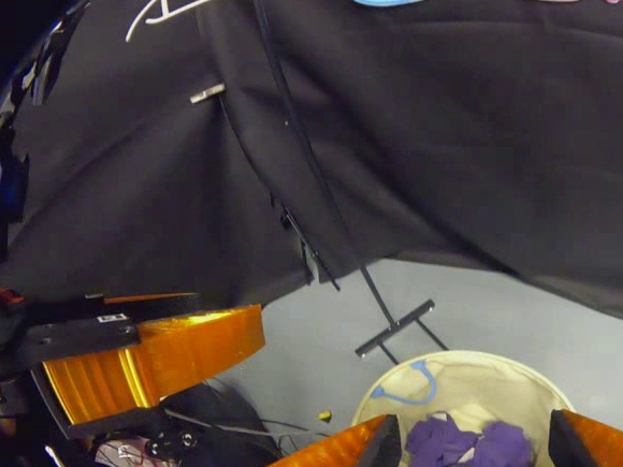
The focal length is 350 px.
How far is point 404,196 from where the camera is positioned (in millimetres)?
894

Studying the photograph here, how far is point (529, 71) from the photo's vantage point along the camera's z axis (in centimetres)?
45.1

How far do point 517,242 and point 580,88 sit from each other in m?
0.48

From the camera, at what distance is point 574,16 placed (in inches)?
12.96

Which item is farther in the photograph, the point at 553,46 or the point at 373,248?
the point at 373,248

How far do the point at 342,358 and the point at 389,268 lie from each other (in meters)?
0.38

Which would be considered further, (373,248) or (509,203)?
(373,248)

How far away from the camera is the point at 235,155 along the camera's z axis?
108.9cm

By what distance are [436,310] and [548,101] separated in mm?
751

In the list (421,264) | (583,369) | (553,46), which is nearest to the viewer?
(553,46)

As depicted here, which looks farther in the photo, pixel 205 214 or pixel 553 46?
pixel 205 214

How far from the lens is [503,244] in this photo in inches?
30.59

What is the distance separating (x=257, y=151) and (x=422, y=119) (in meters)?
0.55

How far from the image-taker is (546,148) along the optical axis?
52.5cm

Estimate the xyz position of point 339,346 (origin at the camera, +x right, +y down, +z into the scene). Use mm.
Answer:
(76, 419, 1097)

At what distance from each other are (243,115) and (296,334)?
0.86 metres

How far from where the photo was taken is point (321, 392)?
1012 mm

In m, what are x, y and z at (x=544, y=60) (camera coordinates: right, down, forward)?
(0.341, -0.353, 0.418)

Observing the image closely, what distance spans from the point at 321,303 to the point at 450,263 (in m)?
0.52

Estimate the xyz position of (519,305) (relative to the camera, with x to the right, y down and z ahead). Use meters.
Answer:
(0.587, 0.237, 0.835)

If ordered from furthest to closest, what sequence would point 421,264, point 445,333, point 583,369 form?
1. point 421,264
2. point 445,333
3. point 583,369

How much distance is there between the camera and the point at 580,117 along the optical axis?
1.427 ft

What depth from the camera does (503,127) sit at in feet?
1.85
